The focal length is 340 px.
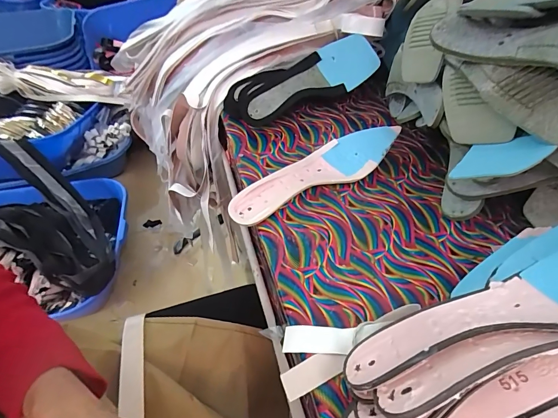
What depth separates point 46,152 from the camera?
1176 mm

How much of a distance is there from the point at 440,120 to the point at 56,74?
5.523 ft

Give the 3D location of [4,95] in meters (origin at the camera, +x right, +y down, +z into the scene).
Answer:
(-1.195, -0.495, 1.576)

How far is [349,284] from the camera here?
345 millimetres

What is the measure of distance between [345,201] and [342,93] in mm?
228

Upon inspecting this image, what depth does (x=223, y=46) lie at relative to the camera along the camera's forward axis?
568 millimetres

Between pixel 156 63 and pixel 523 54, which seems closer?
pixel 523 54

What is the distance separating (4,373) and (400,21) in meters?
0.66

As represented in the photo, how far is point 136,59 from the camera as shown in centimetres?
68.4

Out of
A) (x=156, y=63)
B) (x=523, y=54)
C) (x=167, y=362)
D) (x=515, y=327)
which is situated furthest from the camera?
(x=156, y=63)

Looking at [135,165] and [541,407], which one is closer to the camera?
[541,407]

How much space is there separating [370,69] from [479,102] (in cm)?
22.1

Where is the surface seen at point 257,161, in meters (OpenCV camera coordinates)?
(-0.029, -0.067, 0.480)

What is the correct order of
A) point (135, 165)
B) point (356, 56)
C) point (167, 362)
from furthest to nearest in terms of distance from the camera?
point (135, 165) > point (356, 56) > point (167, 362)

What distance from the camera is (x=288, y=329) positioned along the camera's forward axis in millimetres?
316

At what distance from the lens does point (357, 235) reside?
38.9 cm

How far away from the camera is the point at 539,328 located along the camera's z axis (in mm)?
199

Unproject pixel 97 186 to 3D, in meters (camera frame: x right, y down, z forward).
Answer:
(-0.637, -0.078, 1.251)

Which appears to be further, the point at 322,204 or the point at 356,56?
the point at 356,56

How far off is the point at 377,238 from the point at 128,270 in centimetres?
107.1

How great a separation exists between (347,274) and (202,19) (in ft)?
1.62

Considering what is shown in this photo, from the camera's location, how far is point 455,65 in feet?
1.19

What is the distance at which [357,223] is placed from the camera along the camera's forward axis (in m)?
0.40
